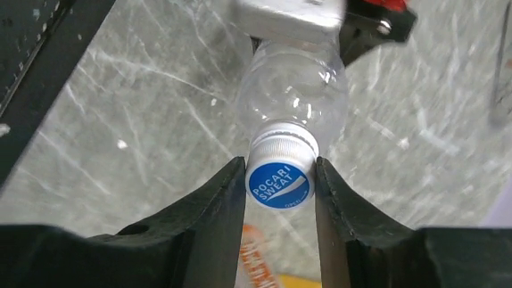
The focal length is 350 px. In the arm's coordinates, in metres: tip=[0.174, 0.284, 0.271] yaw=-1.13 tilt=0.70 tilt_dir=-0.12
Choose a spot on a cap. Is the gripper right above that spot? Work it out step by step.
Cap: at (284, 151)
Where the gripper would land: (279, 166)
Error right in the image ~ -0.001 m
Error up in the image ~ 0.009 m
Image right, in the arm's axes = (cos(yaw), sin(yaw)) = (cos(-1.13), sin(-1.13)) = (0.427, -0.904)
Image up, in the arm's axes = (-sin(yaw), cos(yaw)) = (0.904, 0.427)
Move = error right * image right + error up * image up = -0.001 * (0.427, -0.904) + 0.009 * (0.904, 0.427) = (0.008, 0.005) m
New position = tip + move = (0.174, 0.284) + (0.008, 0.005) = (0.182, 0.289) m
Distance to move = sqrt(0.008**2 + 0.005**2) = 0.009 m
Lined up (within 0.02 m)? 0.009 < 0.02, so yes
